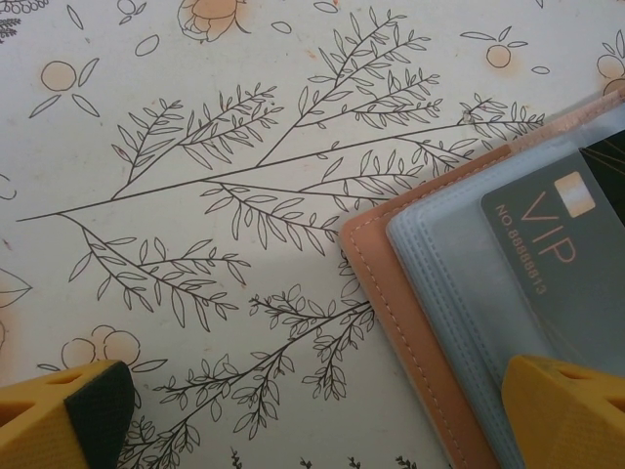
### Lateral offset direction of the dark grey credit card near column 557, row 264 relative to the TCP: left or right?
right

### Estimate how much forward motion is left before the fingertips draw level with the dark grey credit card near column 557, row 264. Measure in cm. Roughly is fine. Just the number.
2

